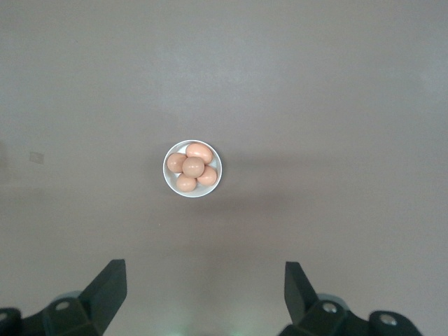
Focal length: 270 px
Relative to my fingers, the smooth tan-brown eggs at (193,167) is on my left.
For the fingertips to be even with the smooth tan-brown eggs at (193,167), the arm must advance 36.9 centimetres.
